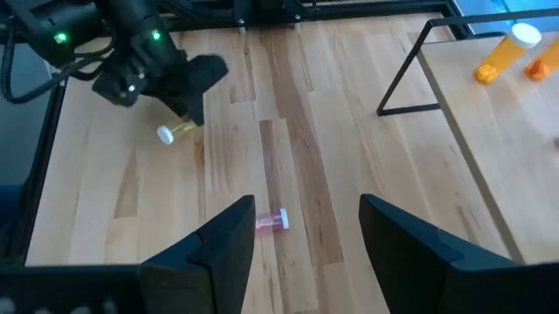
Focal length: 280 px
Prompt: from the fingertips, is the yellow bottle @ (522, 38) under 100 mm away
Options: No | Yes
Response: No

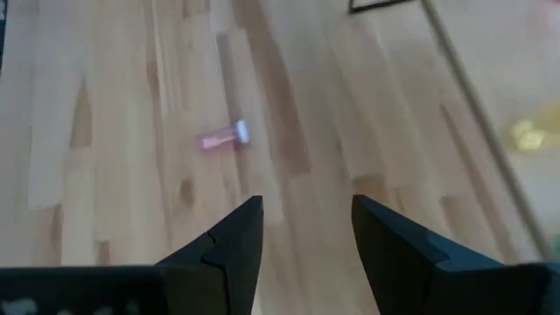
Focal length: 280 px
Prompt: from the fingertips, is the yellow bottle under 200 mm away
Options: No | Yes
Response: No

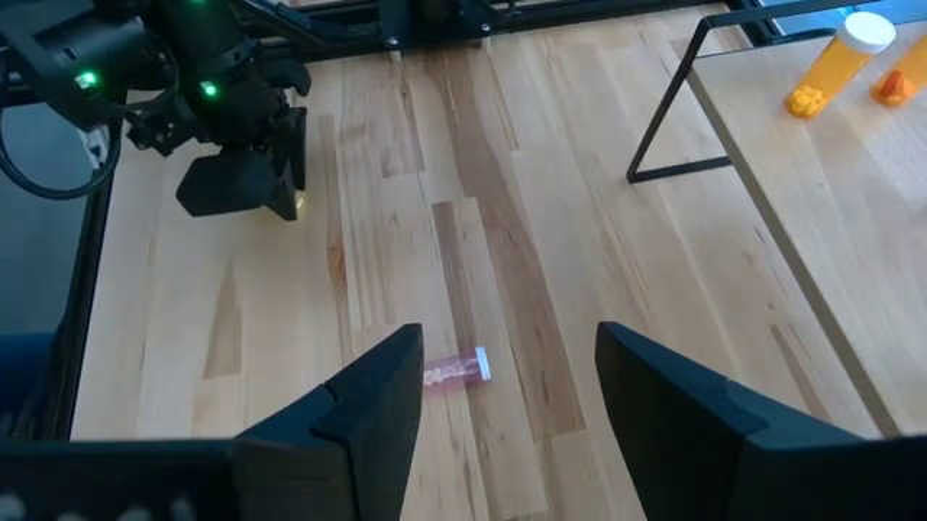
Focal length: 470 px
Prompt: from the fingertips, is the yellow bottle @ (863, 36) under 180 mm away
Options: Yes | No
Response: No

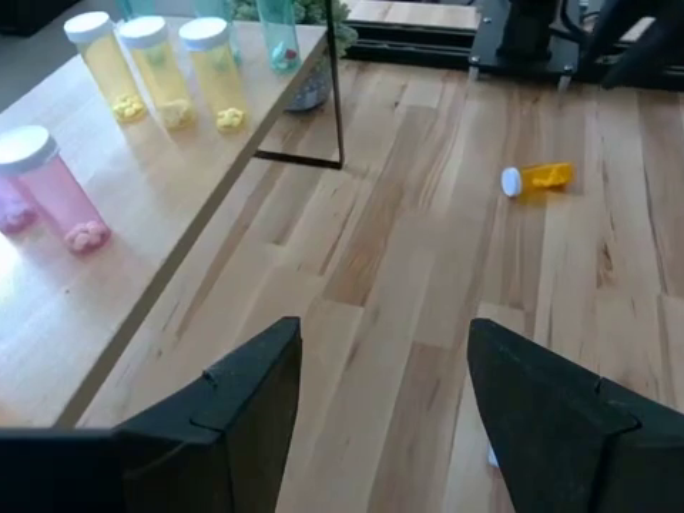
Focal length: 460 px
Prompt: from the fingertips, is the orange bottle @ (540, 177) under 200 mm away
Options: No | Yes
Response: No

